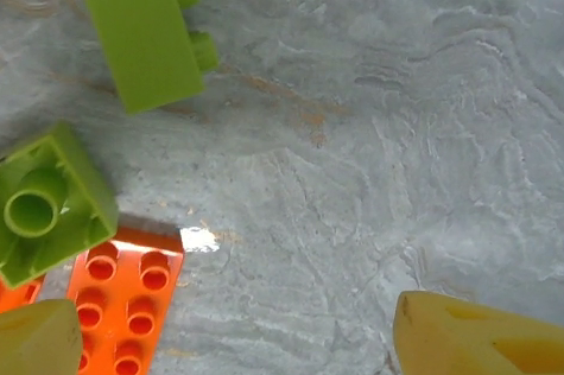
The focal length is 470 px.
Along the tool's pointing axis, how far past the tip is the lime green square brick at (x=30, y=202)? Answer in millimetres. About 34 mm along the axis.
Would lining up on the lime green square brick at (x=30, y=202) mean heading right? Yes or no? No
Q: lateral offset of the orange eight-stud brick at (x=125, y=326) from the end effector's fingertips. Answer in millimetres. For the orange eight-stud brick at (x=125, y=326): 34 mm left.
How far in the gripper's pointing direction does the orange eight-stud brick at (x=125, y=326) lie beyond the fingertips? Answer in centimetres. I'd say 3.7 cm.
